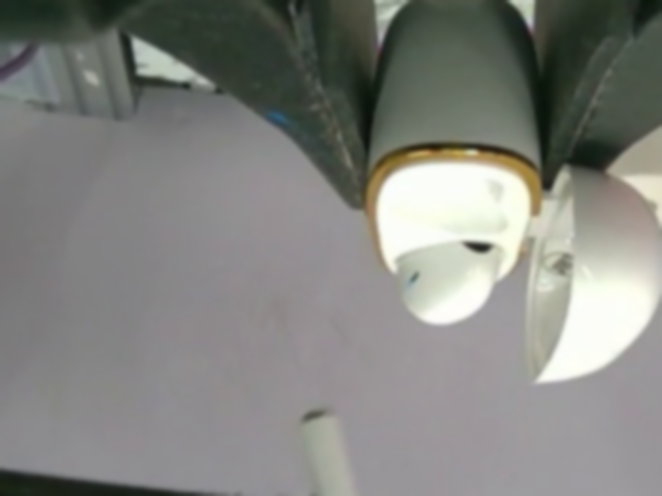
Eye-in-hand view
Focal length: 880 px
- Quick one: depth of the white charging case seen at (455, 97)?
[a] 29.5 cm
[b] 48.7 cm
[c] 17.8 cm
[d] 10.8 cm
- d
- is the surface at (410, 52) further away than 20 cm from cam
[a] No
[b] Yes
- a
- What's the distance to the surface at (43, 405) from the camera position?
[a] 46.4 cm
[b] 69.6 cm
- b
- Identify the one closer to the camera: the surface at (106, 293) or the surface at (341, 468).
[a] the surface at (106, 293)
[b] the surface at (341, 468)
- b
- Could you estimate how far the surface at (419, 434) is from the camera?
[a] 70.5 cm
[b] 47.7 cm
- a
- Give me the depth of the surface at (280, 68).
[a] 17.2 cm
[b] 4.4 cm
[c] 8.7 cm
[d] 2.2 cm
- c
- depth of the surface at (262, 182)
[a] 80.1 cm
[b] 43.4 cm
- a
